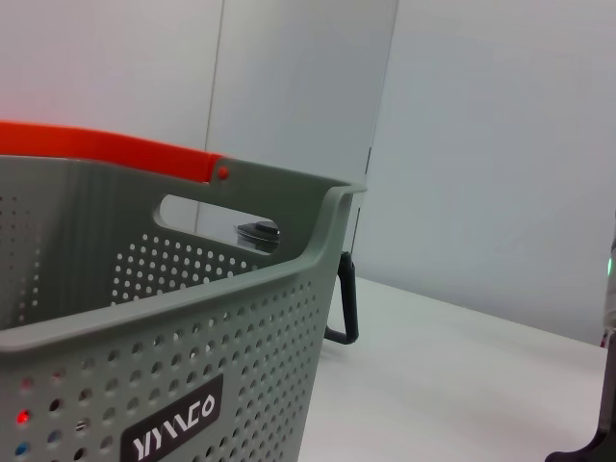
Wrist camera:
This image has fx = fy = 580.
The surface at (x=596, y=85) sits 801 millimetres from the camera.
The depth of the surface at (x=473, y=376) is 606 millimetres.
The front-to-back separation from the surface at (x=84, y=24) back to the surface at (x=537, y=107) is 377 millimetres.
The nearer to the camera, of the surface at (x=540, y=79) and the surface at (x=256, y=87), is the surface at (x=256, y=87).
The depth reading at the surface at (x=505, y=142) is 858 millimetres.
